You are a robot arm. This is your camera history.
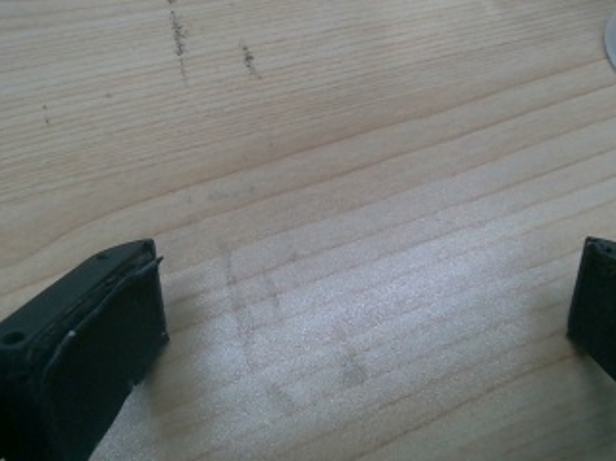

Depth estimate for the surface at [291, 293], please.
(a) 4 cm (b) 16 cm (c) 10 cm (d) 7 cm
(c) 10 cm
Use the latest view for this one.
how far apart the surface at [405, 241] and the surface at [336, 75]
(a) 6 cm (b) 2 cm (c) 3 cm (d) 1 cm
(a) 6 cm
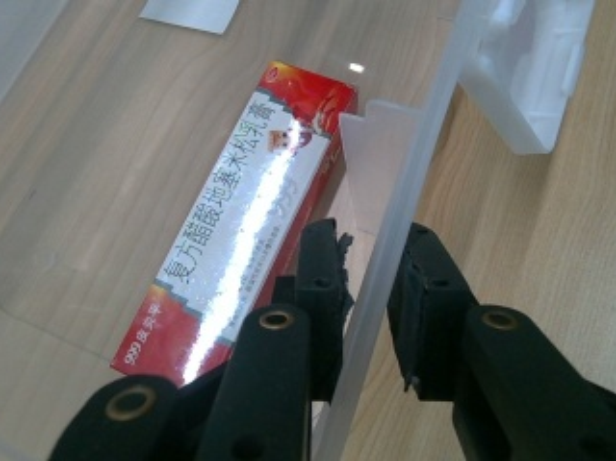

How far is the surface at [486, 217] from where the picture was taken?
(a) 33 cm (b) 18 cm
(b) 18 cm
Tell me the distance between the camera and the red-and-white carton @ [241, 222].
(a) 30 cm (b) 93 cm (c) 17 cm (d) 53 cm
(c) 17 cm
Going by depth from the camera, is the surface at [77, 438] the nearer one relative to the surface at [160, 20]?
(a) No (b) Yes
(b) Yes
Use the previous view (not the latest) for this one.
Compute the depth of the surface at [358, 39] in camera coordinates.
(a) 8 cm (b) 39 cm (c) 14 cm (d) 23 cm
(c) 14 cm
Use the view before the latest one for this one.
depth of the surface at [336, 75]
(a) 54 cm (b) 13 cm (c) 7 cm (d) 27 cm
(b) 13 cm
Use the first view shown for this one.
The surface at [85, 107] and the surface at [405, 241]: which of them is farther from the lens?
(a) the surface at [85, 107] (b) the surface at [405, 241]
(a) the surface at [85, 107]
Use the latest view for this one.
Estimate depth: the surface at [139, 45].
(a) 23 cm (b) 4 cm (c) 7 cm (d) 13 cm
(a) 23 cm
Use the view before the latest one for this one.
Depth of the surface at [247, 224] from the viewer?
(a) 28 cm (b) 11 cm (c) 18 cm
(b) 11 cm
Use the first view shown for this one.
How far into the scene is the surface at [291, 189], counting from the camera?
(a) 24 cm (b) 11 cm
(b) 11 cm
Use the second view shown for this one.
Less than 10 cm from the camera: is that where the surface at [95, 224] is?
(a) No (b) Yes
(a) No
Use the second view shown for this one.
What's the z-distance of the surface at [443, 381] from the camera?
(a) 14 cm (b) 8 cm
(b) 8 cm
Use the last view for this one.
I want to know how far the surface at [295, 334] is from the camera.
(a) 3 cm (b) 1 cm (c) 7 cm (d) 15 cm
(c) 7 cm
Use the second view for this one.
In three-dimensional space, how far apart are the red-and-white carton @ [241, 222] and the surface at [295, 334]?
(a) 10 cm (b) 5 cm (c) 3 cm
(a) 10 cm
